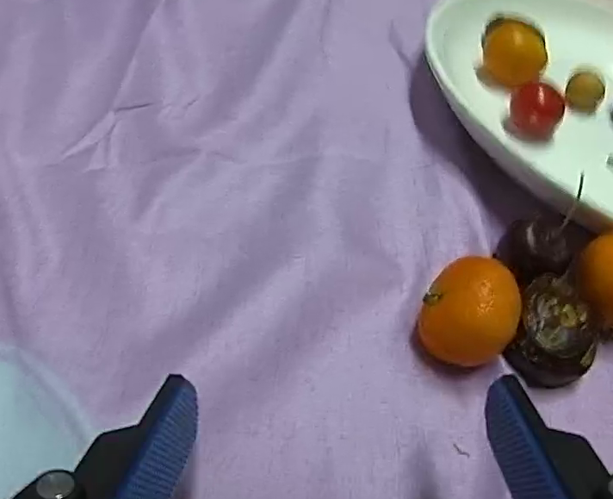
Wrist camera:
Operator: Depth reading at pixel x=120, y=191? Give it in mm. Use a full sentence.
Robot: The depth of pixel x=120, y=191 is 226 millimeters.
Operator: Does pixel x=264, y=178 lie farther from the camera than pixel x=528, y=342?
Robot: yes
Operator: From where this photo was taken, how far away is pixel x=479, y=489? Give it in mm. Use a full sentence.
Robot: The depth of pixel x=479, y=489 is 149 millimeters.
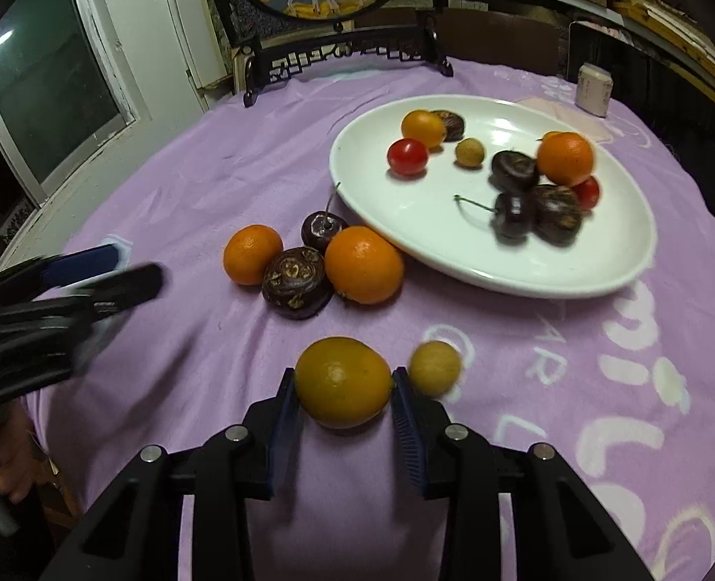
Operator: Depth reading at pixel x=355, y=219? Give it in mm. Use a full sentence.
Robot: The depth of pixel x=355, y=219 is 199 millimeters.
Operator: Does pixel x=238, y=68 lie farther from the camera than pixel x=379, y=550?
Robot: yes
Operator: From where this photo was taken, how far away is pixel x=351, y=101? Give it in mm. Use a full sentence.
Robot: The depth of pixel x=351, y=101 is 343 millimeters.
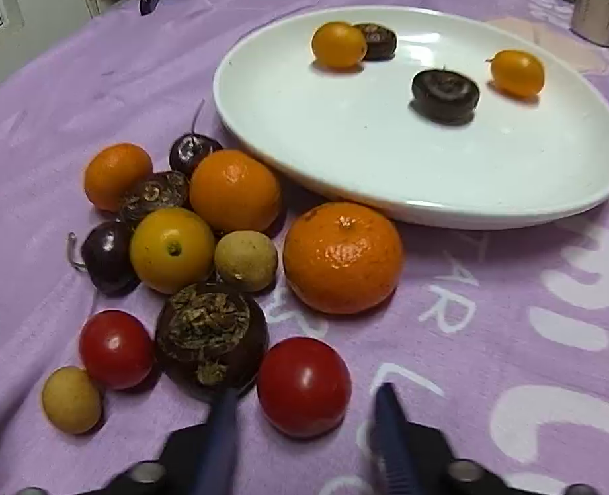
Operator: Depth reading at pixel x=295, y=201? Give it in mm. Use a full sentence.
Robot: The depth of pixel x=295, y=201 is 195 millimeters.
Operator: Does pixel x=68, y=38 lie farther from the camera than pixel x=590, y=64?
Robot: yes
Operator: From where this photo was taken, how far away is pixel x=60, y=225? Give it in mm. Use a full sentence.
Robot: The depth of pixel x=60, y=225 is 200 millimeters.
